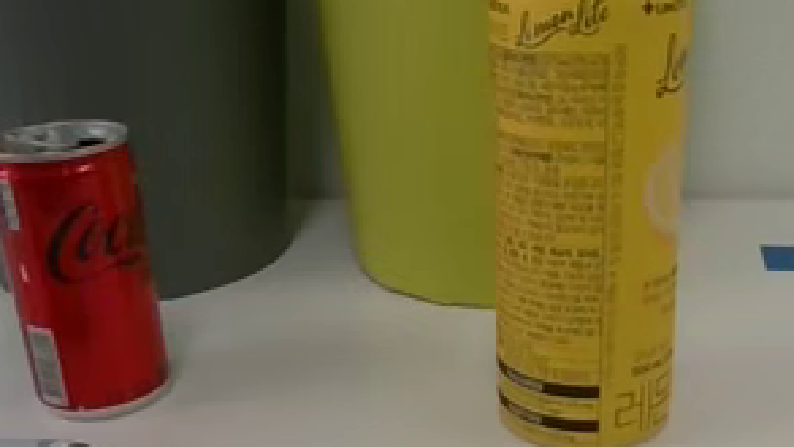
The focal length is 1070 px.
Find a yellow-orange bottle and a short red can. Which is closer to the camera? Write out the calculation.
Yellow-orange bottle: at (589, 142), depth ≈ 32.5 cm
Short red can: at (74, 266), depth ≈ 38.2 cm
Depths: 32.5 < 38.2
Answer: yellow-orange bottle
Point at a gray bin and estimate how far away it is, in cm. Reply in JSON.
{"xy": [79, 17], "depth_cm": 44.8}
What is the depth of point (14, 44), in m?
0.453
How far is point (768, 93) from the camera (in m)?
0.616
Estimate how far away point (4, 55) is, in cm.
45.7
